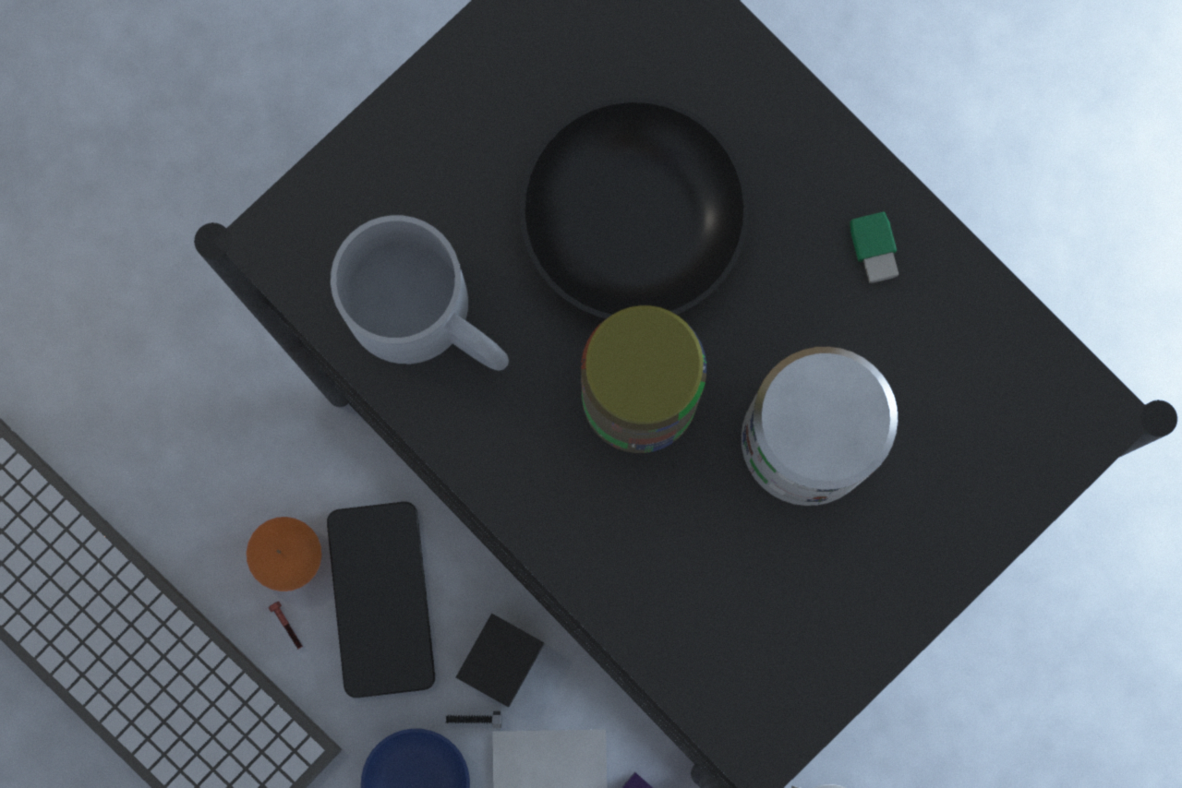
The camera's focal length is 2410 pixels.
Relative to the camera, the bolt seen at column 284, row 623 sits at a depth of 2.01 metres.
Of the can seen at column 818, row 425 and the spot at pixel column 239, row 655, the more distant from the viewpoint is the spot at pixel column 239, row 655.
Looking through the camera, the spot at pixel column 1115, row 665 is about 2.01 metres away.
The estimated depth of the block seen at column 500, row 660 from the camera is 1.98 metres.
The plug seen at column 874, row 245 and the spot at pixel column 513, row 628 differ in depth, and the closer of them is the plug seen at column 874, row 245.
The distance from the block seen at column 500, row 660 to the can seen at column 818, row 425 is 0.79 metres.
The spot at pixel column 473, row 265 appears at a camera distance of 1.36 metres.
